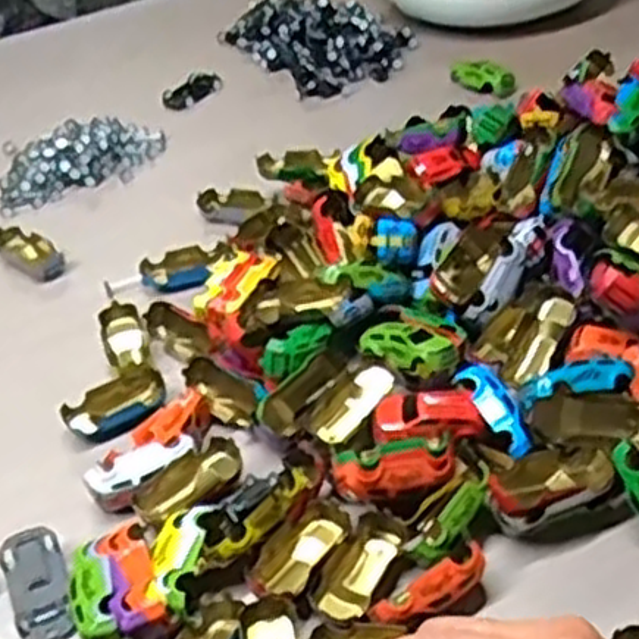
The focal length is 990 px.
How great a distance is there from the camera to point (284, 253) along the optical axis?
0.685 metres

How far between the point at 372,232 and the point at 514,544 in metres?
0.232

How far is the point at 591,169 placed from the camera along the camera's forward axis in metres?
0.664

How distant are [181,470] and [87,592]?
3.89 inches

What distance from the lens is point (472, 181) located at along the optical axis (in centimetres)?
71.7

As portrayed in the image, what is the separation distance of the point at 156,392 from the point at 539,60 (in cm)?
55.8

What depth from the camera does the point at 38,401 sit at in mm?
636

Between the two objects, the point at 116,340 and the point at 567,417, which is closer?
the point at 567,417

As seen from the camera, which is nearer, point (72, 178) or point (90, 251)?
point (90, 251)

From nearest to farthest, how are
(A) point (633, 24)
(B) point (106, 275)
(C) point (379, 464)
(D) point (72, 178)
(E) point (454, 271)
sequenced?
(C) point (379, 464) → (E) point (454, 271) → (B) point (106, 275) → (D) point (72, 178) → (A) point (633, 24)

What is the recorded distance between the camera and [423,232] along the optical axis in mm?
666

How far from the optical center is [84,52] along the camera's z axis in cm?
100.8

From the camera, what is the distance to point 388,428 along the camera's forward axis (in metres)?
0.537

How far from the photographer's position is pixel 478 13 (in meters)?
0.971

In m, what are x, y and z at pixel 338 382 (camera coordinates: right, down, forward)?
(0.011, 0.037, 0.578)

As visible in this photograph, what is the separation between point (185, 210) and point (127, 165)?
9.5 cm

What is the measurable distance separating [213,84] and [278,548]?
580 millimetres

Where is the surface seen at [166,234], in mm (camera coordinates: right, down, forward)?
(-118, -65, 768)

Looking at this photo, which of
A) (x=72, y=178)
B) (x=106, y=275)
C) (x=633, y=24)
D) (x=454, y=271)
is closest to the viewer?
(x=454, y=271)

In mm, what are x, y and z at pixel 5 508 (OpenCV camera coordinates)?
(-179, 108, 558)

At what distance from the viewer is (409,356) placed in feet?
1.901

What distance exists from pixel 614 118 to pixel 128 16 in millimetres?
575
